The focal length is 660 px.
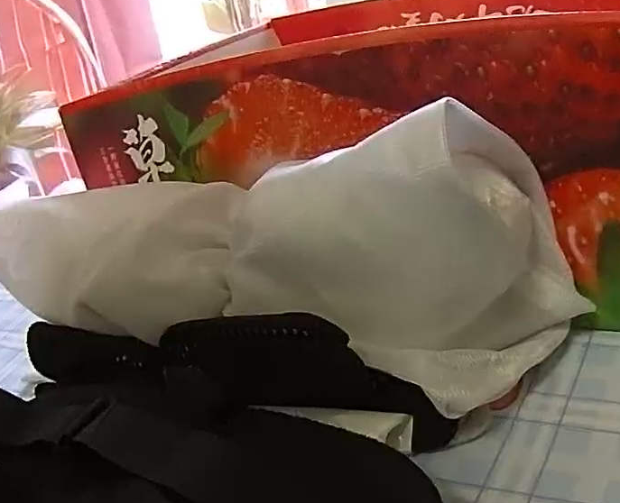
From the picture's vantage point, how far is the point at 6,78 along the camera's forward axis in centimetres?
67.3

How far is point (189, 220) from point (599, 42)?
172 millimetres

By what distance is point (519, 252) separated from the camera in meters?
0.22

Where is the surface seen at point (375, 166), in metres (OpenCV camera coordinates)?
(0.018, -0.025, 0.194)

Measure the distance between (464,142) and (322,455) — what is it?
3.84 inches

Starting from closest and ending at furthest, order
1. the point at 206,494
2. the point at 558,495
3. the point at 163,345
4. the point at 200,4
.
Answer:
the point at 206,494 < the point at 558,495 < the point at 163,345 < the point at 200,4

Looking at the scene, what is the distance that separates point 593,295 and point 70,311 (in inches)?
8.67

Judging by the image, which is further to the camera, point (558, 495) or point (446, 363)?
point (446, 363)

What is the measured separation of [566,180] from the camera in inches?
9.38

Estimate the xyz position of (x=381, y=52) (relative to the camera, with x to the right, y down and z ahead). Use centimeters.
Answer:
(2.6, -7.7, 25.1)

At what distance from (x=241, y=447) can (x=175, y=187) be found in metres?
0.15

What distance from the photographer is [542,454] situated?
0.681 feet

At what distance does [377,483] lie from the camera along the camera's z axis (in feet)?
0.51

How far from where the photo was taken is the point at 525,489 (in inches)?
7.69

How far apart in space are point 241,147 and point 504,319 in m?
0.14

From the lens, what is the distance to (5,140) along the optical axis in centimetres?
67.9

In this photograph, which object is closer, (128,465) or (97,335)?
(128,465)

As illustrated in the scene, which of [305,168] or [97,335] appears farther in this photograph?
[97,335]

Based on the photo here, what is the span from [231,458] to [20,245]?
7.41 inches

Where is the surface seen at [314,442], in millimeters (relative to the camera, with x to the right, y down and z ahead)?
(1, 50, 173)

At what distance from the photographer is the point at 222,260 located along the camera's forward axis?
0.27 metres

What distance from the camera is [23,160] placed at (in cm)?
69.8

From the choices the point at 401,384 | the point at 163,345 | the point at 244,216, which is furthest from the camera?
the point at 163,345
